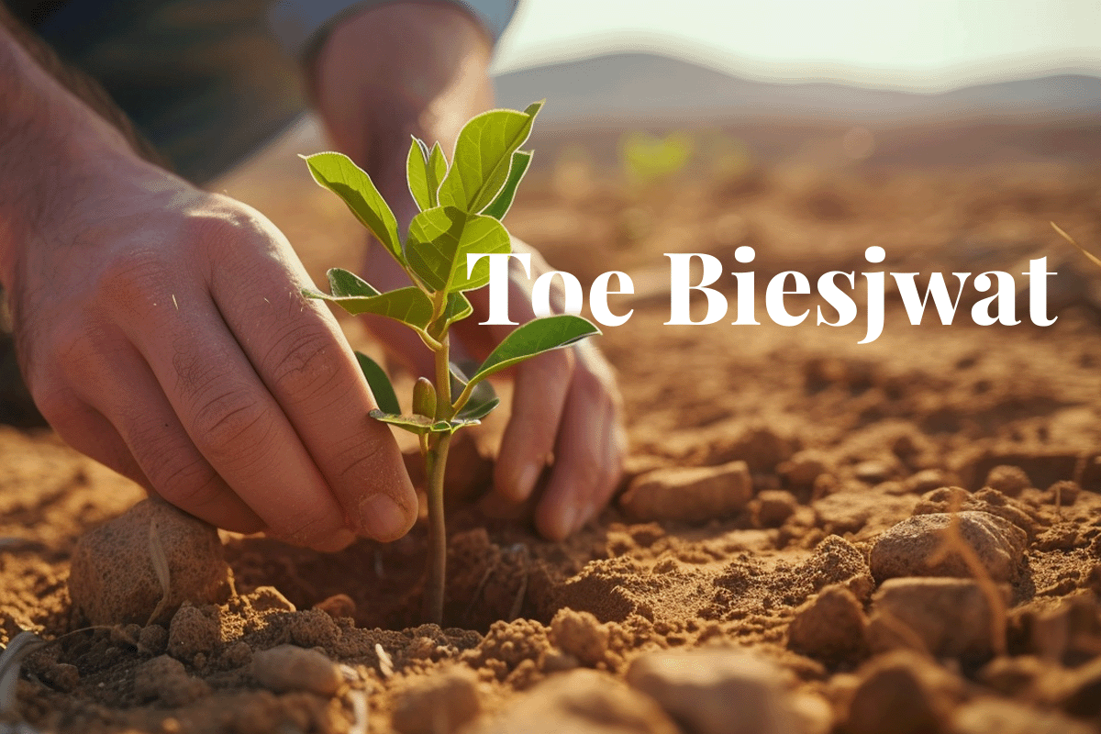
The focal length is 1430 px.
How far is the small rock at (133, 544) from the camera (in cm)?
42.3
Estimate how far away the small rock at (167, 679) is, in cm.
37.6
